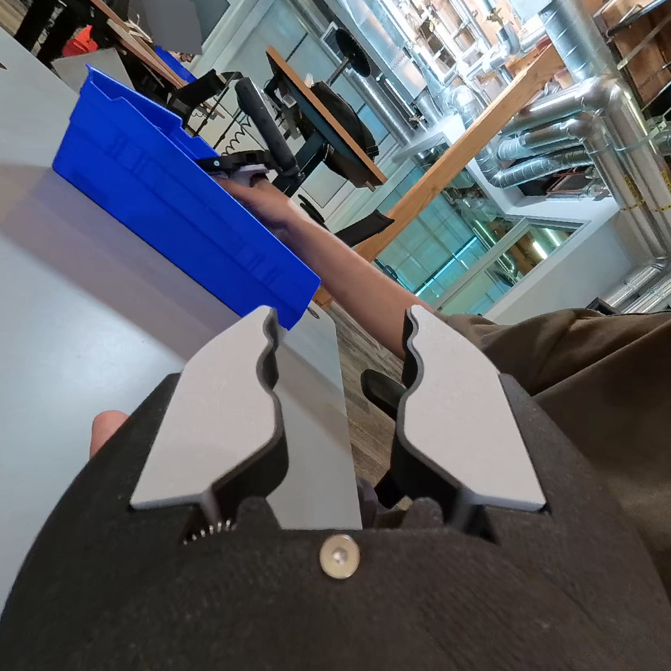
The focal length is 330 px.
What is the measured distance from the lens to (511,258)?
453.9 cm

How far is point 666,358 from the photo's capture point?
0.311 m

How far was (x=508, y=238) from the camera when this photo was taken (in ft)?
12.543

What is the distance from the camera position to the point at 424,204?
9.219 feet

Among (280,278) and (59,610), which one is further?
(280,278)

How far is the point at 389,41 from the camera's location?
4.236 m

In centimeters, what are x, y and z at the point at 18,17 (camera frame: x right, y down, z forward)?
(-314.7, -316.7, 334.5)

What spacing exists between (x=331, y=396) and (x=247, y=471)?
14.31 inches

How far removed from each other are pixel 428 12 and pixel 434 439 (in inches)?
198.49

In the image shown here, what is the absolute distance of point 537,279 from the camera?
2.906m

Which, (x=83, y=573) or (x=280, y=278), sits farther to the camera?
(x=280, y=278)

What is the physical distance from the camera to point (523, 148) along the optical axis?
3.115m

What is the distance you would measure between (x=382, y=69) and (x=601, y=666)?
5.956 meters

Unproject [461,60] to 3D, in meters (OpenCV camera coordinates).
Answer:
(1.355, -2.953, 3.468)

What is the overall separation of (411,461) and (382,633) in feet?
0.105

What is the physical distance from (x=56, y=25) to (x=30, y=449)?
11.618ft

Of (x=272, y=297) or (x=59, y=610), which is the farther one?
(x=272, y=297)

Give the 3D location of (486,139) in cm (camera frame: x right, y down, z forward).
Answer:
(123.6, -160.1, 263.3)

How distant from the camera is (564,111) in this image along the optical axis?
2209 mm

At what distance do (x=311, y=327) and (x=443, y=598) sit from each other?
1.774ft

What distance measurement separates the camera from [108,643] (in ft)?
0.141
